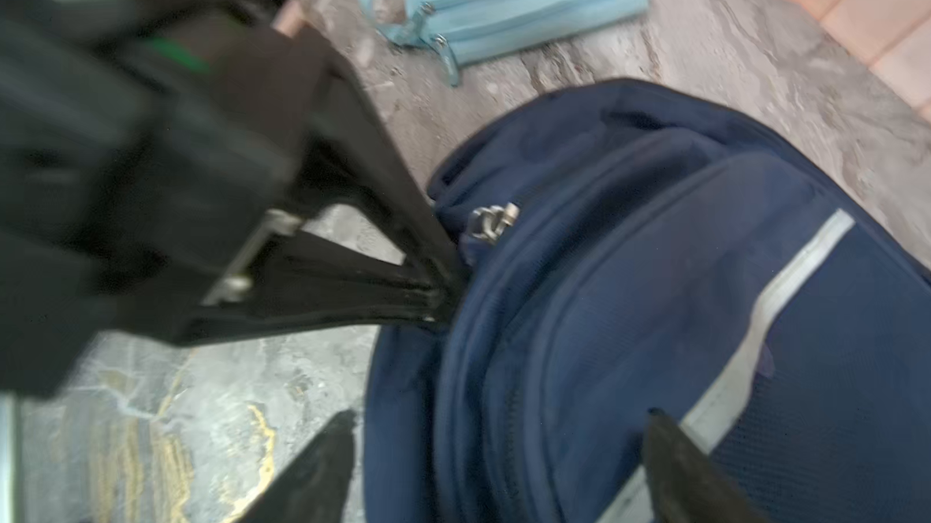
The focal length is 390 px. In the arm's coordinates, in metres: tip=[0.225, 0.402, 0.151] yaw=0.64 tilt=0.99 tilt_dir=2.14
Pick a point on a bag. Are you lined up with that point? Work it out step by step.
Bag: at (486, 9)
Spot straight below the gripper: (468, 438)
Gap right in the picture ≈ 0.005 m
Gap up in the picture ≈ 0.288 m
Picture right, in the arm's axes = (cos(yaw), sin(yaw)) = (cos(0.64), sin(0.64)) = (0.802, 0.597)
Picture up, in the arm's axes = (-sin(yaw), cos(yaw)) = (-0.597, 0.802)
Move = gap right × picture right + gap up × picture up = 0.005 × (0.802, 0.597) + 0.288 × (-0.597, 0.802) = (-0.168, 0.234) m
Target = tip + move = (0.225, 0.402) + (-0.168, 0.234) = (0.057, 0.636) m
Distance to move = √((-0.168)² + 0.234²) = 0.288 m
Lined up (within 0.02 m)? 0.288 ≥ 0.02, so no
